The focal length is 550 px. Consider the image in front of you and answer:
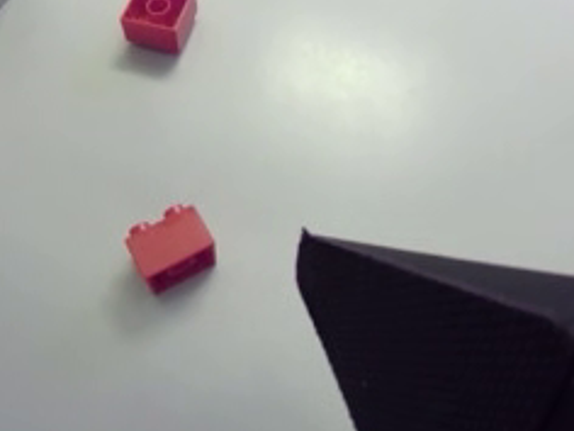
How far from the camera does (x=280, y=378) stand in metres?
0.232

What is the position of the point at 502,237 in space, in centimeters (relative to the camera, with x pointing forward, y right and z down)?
(26.2, 10.8, 1.5)

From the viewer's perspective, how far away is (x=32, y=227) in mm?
243

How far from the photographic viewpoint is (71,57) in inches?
10.92

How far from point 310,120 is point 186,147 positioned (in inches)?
2.51

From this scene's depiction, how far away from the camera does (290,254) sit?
251mm

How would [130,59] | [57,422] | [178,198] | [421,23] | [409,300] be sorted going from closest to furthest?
[409,300], [57,422], [178,198], [130,59], [421,23]

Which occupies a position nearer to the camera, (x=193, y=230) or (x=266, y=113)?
(x=193, y=230)

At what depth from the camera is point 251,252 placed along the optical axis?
0.820 feet

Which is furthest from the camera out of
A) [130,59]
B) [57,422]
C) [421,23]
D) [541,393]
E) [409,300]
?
[421,23]

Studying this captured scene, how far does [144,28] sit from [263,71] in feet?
0.219

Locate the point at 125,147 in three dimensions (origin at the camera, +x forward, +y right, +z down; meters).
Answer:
(0.262, -0.079, -0.033)

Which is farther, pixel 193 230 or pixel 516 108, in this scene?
pixel 516 108

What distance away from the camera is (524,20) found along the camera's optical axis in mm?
311

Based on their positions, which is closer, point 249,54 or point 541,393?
point 541,393

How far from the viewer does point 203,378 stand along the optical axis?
229 millimetres

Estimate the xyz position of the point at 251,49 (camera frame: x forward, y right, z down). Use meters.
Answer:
(0.287, -0.017, -0.088)

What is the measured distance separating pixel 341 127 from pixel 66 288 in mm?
153

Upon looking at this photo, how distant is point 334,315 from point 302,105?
0.622 feet

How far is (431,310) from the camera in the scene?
75 millimetres

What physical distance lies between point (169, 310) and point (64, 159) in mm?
93

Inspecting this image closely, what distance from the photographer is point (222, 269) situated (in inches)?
9.70

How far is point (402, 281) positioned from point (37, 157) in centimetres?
22.8
